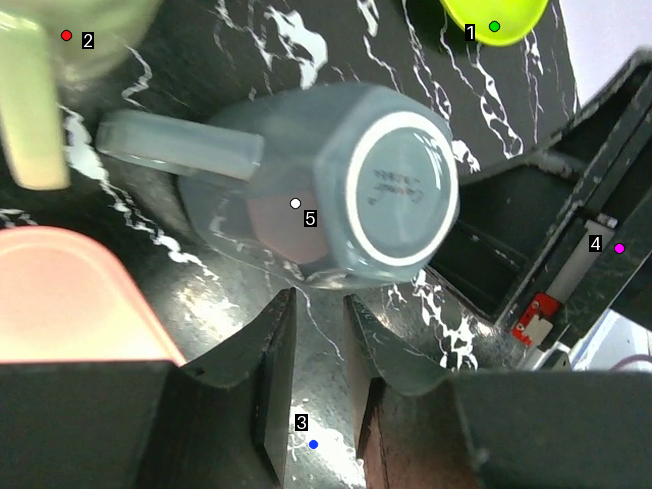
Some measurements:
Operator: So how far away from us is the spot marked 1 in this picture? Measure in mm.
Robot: 280 mm
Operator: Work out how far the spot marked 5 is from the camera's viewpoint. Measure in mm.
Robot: 115 mm
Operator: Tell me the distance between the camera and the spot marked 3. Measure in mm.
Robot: 263 mm
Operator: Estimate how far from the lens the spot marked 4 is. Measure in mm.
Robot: 117 mm
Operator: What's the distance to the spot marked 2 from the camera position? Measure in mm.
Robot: 106 mm
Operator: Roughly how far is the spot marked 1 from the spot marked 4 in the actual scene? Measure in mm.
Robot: 230 mm
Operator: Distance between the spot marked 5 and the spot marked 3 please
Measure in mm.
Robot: 206 mm
